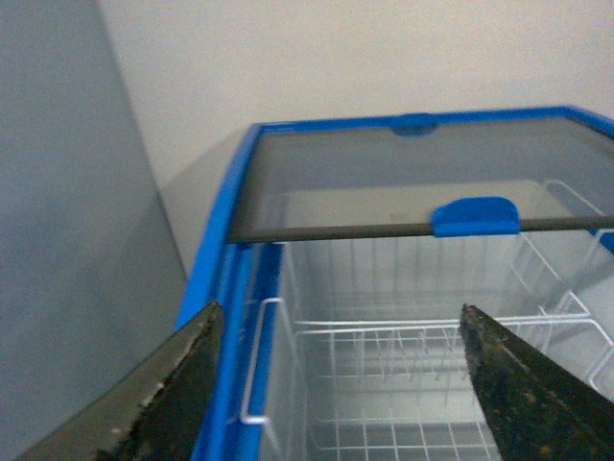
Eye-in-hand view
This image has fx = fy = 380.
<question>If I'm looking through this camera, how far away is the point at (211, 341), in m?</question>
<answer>0.089 meters</answer>
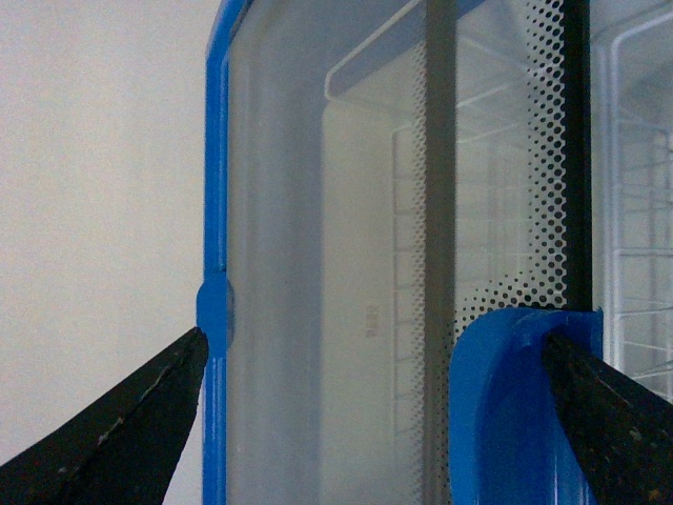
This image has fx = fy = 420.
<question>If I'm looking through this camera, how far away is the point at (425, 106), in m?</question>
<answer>0.148 meters</answer>
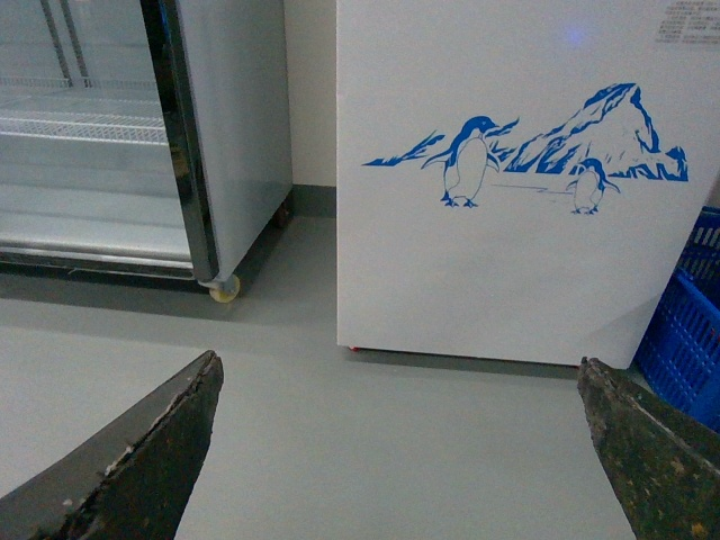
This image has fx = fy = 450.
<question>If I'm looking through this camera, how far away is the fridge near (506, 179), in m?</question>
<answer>0.592 meters</answer>
